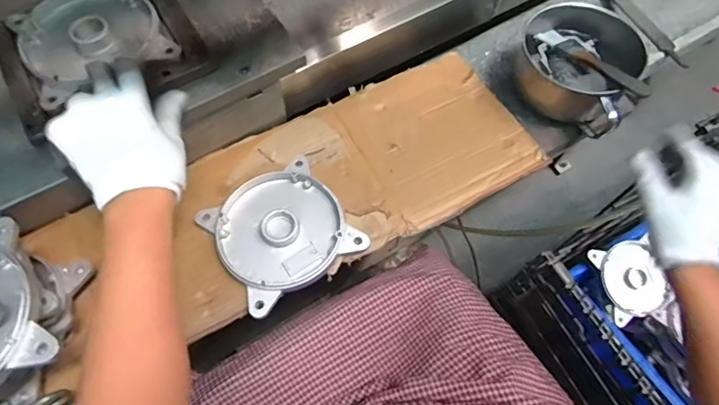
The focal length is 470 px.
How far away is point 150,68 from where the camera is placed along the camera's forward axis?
50.7cm

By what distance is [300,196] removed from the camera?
556mm

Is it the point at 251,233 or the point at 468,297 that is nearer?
the point at 251,233

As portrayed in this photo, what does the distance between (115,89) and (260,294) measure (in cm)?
24.4

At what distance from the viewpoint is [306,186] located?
563 millimetres

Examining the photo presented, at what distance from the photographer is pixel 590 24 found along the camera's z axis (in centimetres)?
62.9

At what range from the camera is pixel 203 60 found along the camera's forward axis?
20.36 inches

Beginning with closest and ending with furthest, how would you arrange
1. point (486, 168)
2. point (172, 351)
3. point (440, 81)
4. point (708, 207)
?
point (172, 351), point (708, 207), point (486, 168), point (440, 81)

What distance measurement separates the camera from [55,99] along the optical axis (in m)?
0.478

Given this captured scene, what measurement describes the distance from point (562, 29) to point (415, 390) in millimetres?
515

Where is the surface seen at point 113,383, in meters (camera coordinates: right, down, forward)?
(-0.172, 0.126, 0.329)

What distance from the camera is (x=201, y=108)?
1.740 feet

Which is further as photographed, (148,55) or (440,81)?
(440,81)

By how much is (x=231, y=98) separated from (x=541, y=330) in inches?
31.56

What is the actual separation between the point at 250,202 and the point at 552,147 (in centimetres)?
39.2

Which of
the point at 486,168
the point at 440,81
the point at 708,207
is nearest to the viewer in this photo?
the point at 708,207

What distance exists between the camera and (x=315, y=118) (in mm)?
624

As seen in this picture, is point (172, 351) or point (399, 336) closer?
point (172, 351)

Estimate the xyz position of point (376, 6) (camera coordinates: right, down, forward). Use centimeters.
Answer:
(2.3, -26.5, 63.9)

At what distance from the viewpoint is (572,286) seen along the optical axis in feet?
2.803

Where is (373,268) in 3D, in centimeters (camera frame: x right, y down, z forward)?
(3.7, 17.1, 122.8)

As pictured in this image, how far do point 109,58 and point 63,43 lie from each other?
0.100 meters

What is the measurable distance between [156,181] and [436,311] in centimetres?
43.1
